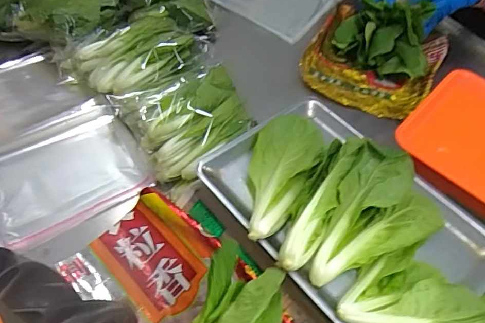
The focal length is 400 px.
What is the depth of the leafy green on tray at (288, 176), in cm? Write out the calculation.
Edges: (315, 124), (248, 235)
Real size ≈ 17.5 cm
Size in the image = sqrt((315 - 248)^2 + (235 - 124)^2) = 130 px
Depth = focal length * real size / size in the image = 400 * 17.5 / 130 = 53.8 cm
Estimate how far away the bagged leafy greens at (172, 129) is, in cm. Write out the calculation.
Edges: (139, 143), (238, 94)
Real size ≈ 18.4 cm
Size in the image = sqrt((238 - 139)^2 + (143 - 94)^2) = 110 px
Depth = focal length * real size / size in the image = 400 * 18.4 / 110 = 66.9 cm
